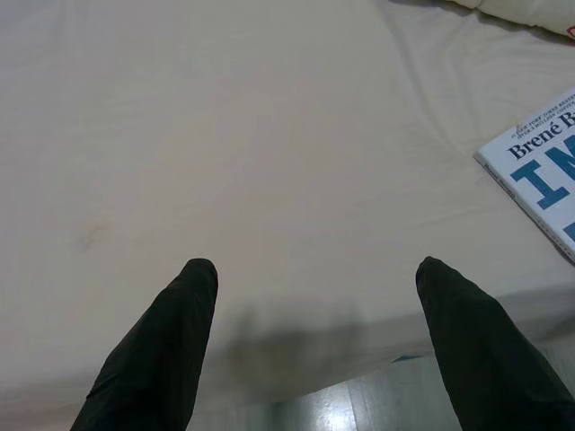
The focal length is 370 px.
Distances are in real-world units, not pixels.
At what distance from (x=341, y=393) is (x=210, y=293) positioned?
2.094ft

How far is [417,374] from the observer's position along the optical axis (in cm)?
65.3

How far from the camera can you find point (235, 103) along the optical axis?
1.256 feet

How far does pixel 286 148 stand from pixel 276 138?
1.6cm

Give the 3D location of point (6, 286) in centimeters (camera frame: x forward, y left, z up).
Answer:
(31.0, 24.3, -6.2)

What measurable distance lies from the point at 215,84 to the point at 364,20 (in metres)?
0.191

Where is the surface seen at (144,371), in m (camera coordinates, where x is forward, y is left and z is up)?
(0.063, 0.025, -0.027)

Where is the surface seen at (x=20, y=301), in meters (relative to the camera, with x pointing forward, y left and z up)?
(0.304, 0.227, -0.073)

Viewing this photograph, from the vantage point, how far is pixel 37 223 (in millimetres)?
334

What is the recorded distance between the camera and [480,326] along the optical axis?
7.4 centimetres

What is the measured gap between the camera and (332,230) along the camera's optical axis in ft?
1.027

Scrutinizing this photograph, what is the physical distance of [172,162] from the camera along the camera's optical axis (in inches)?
13.97

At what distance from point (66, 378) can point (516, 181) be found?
0.411 meters

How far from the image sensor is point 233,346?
11.35 inches

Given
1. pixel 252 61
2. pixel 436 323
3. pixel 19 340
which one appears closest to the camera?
pixel 436 323

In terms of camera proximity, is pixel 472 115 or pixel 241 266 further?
pixel 472 115

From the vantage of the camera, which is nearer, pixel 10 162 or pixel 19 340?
pixel 19 340

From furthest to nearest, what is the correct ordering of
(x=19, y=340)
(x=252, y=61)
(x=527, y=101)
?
(x=252, y=61) > (x=527, y=101) > (x=19, y=340)

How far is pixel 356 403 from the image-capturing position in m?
0.641

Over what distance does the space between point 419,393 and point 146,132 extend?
24.12 inches

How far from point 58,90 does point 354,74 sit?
1.098 feet

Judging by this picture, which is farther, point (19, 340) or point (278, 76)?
point (278, 76)

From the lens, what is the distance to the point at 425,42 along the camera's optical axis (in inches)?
15.73
